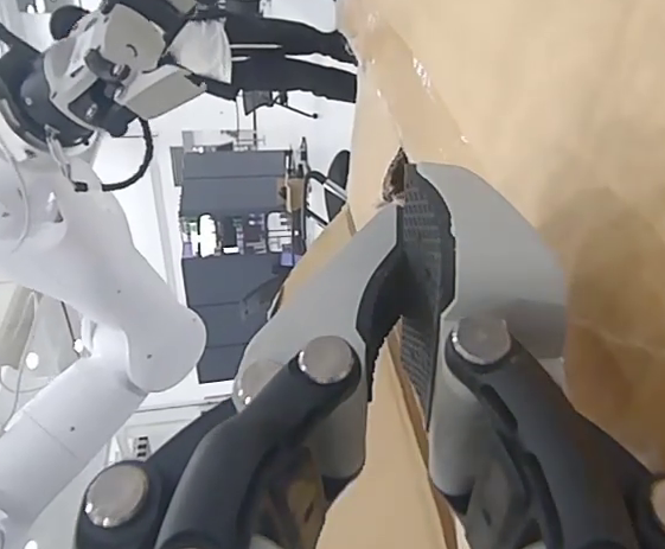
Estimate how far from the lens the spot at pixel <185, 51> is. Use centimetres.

36.7 cm

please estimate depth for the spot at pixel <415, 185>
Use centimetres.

11.7 cm

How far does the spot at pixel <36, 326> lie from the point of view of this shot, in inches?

241.0 in

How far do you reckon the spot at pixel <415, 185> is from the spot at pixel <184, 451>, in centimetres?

6.5 cm

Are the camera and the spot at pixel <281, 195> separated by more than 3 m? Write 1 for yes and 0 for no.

1

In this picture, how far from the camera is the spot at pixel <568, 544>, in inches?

2.5 in

